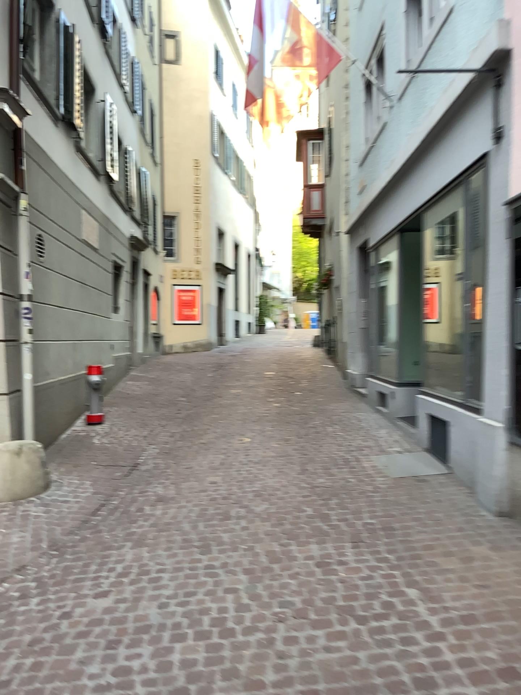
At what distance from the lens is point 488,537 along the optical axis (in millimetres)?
3492

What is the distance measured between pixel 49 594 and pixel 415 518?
2.29 meters

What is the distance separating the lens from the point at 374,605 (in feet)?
9.15

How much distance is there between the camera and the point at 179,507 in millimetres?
4480

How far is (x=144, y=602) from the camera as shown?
3.05 metres

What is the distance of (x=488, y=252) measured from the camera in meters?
4.05

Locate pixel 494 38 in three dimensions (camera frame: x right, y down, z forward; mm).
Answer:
(1607, -2068, 3996)

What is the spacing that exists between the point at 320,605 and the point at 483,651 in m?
0.77

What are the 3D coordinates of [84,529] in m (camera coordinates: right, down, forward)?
(-1.26, 1.36, 4.18)

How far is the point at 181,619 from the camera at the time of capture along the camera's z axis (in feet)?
9.35

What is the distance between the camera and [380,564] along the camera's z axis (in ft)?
10.5

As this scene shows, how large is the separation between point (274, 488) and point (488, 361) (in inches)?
75.8

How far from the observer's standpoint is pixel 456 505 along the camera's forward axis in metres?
4.02

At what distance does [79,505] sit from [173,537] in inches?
45.8

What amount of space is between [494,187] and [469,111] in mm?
877

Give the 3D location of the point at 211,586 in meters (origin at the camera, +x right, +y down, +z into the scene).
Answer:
(-0.26, 1.33, 3.16)

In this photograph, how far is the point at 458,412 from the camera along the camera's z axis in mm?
4508
